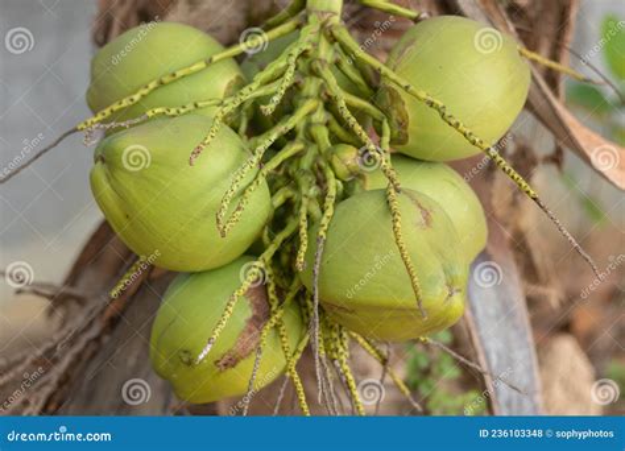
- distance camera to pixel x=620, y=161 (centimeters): 199
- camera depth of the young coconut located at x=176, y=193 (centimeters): 164
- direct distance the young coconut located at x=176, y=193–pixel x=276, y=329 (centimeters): 20
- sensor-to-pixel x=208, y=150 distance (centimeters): 164
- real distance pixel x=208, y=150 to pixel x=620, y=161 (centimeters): 63
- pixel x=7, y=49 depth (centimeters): 228
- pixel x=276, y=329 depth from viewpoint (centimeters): 172
